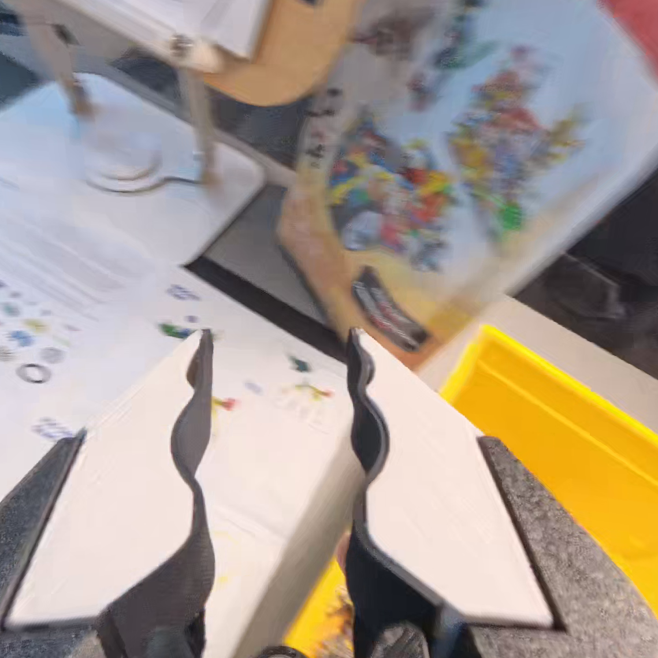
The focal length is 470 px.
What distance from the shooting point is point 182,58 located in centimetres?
26.7

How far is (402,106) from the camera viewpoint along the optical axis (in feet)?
1.006

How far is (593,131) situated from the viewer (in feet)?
0.702

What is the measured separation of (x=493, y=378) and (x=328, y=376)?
11.9cm

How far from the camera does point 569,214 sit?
227mm

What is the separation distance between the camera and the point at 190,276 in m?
0.377

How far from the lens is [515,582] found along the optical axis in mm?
65

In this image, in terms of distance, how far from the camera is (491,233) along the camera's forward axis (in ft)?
0.851

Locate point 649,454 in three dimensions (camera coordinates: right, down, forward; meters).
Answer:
(0.191, 0.079, 0.295)

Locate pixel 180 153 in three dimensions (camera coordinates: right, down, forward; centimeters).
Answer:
(-14.4, -16.2, 44.8)

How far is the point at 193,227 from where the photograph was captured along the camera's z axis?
408 mm

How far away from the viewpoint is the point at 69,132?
0.425 m

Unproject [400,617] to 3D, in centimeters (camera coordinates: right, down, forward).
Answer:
(1.0, 4.4, 6.7)
